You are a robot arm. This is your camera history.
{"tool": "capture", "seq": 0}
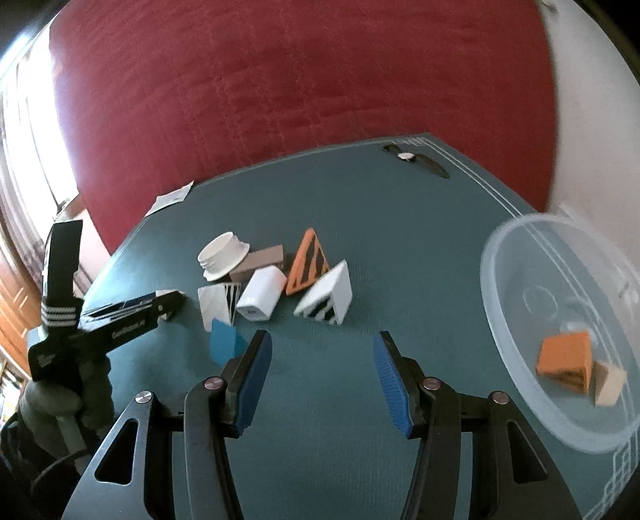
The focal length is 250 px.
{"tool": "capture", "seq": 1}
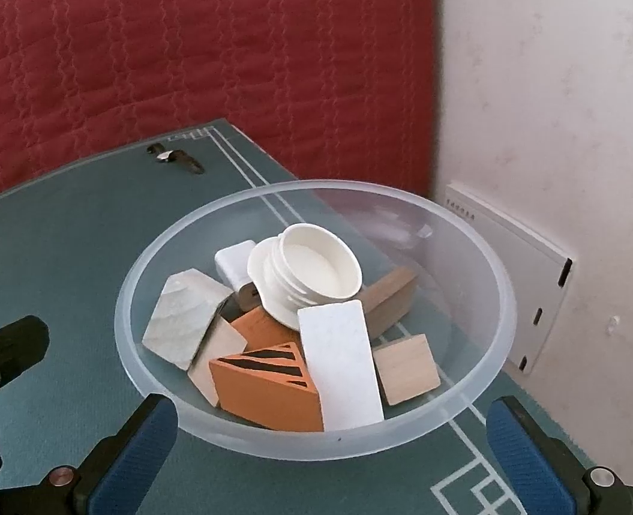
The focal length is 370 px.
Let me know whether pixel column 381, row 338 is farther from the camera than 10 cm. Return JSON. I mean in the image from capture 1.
{"result": true}

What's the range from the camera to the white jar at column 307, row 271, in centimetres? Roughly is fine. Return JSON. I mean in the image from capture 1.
{"result_cm": 19}

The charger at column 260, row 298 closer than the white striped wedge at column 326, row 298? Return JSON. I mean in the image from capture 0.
{"result": false}

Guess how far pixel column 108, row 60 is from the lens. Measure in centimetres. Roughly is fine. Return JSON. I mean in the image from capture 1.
{"result_cm": 51}

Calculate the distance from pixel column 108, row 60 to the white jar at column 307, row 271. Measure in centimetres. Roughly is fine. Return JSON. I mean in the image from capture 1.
{"result_cm": 61}

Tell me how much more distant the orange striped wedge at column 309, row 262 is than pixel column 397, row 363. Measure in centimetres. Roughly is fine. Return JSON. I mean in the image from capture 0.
{"result_cm": 11}

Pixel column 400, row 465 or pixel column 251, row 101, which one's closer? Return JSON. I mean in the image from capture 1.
{"result": "pixel column 400, row 465"}

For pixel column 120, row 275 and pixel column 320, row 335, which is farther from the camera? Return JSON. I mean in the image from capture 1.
{"result": "pixel column 120, row 275"}

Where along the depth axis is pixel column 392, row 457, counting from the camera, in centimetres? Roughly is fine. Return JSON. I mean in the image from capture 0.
{"result_cm": 11}

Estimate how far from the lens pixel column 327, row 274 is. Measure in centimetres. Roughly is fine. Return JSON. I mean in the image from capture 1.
{"result_cm": 19}

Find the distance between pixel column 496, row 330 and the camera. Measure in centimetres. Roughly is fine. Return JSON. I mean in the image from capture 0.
{"result_cm": 11}

